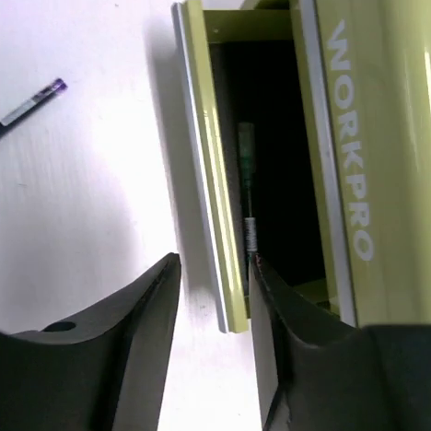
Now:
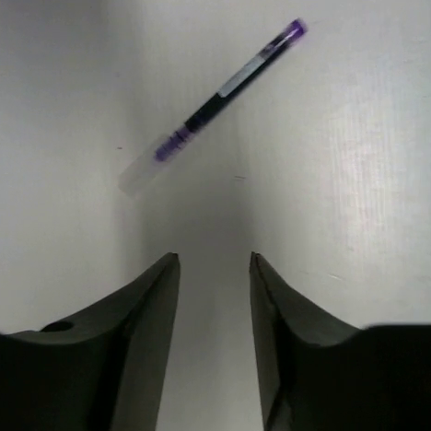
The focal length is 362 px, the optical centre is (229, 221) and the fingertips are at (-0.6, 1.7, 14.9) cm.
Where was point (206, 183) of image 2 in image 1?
out of view
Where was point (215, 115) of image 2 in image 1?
out of view
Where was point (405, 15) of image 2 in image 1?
[133, 82]
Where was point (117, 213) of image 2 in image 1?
out of view
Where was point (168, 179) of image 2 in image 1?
out of view
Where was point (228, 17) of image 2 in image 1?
[7, 69]
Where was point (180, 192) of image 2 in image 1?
out of view
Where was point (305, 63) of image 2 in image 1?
[69, 106]
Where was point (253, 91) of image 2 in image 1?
[29, 123]
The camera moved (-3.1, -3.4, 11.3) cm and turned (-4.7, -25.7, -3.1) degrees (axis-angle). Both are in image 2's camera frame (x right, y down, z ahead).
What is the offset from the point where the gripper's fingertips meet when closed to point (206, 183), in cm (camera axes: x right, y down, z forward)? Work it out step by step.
Same point in image 1: out of view, so can't triangulate
Depth ≈ 22.3 cm
Right of the camera = (x - centre x) · depth / focal length = (206 - 229) · 22.3 / 362 = -1.4 cm
Down from the camera = (y - centre y) · depth / focal length = (183 - 221) · 22.3 / 362 = -2.3 cm
Offset = (right, down, depth) - fingertips = (-1.4, -2.3, 22.3) - (-0.6, 1.7, 14.9) = (-0.8, -4.0, 7.4) cm
Between the fingers? no
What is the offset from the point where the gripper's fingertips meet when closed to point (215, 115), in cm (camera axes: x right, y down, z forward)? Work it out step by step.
Same point in image 1: out of view, so can't triangulate
Depth ≈ 21.2 cm
Right of the camera = (x - centre x) · depth / focal length = (215 - 229) · 21.2 / 362 = -0.8 cm
Down from the camera = (y - centre y) · depth / focal length = (115 - 221) · 21.2 / 362 = -6.2 cm
Offset = (right, down, depth) - fingertips = (-0.8, -6.2, 21.2) - (-0.6, 1.7, 14.9) = (-0.2, -7.9, 6.3) cm
Between the fingers? no
